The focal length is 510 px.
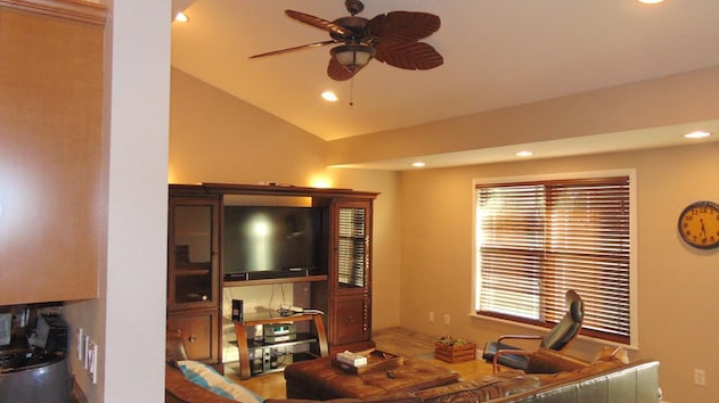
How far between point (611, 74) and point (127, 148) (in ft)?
10.4

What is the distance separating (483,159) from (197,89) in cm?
314

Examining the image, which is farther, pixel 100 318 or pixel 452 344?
pixel 452 344

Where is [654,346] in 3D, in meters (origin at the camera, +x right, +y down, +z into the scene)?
(2.58, 1.27, 4.42)

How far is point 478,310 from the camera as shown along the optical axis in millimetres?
5981

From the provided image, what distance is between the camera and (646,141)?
403 cm

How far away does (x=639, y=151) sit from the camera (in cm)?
454

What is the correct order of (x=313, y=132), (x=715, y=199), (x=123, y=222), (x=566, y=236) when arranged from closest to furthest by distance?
(x=123, y=222), (x=715, y=199), (x=566, y=236), (x=313, y=132)

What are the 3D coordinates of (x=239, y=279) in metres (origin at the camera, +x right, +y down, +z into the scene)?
(-1.23, 0.80, 5.19)

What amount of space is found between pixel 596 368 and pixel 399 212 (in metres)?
4.36

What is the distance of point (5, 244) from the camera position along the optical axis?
1.44 meters

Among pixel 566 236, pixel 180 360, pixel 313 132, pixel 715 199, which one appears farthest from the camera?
pixel 313 132

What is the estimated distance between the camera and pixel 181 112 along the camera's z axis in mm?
5249

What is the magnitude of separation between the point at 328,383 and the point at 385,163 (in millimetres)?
2800

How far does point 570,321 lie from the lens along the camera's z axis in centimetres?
425

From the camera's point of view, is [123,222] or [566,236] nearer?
[123,222]

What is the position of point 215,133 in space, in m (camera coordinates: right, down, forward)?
(-1.56, -0.73, 5.48)

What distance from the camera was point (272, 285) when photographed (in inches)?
228

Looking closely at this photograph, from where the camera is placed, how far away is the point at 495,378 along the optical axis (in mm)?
2715

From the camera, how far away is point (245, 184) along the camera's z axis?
16.7ft

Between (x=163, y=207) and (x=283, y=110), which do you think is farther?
(x=283, y=110)

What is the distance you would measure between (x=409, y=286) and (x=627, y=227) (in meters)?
3.01

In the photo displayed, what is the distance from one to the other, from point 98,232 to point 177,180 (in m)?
3.84
